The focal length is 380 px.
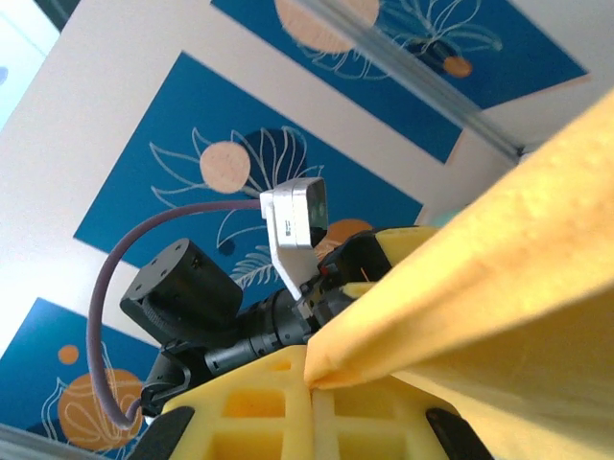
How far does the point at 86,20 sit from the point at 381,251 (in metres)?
0.710

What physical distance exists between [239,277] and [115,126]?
0.373m

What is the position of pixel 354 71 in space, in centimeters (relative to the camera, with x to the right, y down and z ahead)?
(10.7, -34.3, 81.2)

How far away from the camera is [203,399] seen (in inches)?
2.60

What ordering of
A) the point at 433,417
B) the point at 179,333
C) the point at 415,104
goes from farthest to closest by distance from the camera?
1. the point at 415,104
2. the point at 179,333
3. the point at 433,417

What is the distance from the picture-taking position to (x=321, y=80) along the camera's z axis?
2.612ft

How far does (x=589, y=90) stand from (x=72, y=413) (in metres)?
1.115

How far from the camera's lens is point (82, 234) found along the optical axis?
2.289 ft

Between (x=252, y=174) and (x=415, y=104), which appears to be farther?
(x=415, y=104)

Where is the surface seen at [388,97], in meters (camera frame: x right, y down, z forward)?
(0.185, -0.296, 0.838)

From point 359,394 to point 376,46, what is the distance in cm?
84.6

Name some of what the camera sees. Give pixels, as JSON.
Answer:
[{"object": "napkin", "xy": [499, 278]}]

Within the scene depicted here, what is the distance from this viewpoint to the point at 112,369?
0.726 metres

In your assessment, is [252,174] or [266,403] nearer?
[266,403]

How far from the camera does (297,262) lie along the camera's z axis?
249 mm

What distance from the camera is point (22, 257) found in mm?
673

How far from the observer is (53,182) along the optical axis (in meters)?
0.679

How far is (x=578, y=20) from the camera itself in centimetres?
54.9
